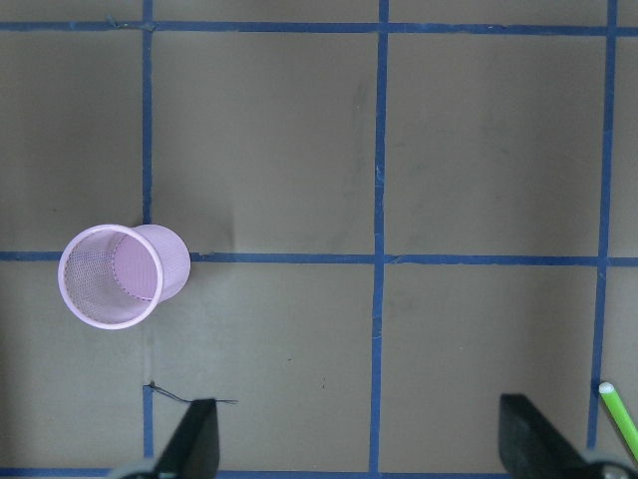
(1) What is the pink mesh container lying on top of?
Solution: the floor and blue tape
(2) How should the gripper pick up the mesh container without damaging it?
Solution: grip the rim gently
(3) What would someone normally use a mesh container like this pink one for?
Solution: holding pens and pencils
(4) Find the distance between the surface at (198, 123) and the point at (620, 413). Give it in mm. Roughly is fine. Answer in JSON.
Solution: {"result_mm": 541}
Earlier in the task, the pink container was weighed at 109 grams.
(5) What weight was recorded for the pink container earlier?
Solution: The pink container was recorded at 109 grams.
